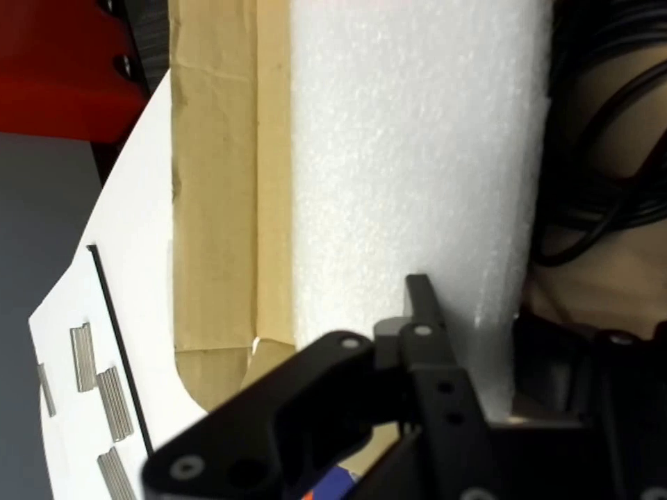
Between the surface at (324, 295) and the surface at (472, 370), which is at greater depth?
the surface at (324, 295)
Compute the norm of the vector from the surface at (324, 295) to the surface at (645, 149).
approximately 12 cm
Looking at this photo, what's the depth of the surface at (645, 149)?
approximately 17 cm
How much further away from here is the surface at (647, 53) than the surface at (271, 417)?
approximately 7 cm
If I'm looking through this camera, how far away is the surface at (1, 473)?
approximately 147 cm
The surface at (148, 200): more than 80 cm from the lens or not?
nope
